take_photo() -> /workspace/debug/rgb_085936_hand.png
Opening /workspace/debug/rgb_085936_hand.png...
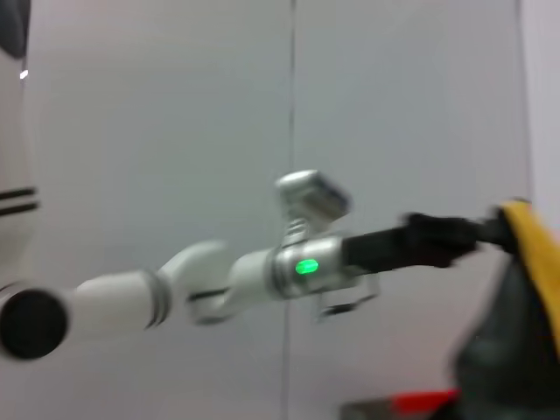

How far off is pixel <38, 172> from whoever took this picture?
74.2cm

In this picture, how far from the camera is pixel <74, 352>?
73.3cm

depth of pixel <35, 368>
71.8cm

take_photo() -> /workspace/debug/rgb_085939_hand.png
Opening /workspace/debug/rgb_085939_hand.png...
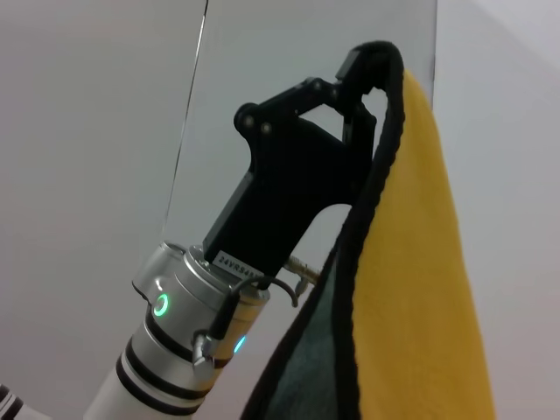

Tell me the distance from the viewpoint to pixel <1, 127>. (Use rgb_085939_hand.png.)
64.5cm

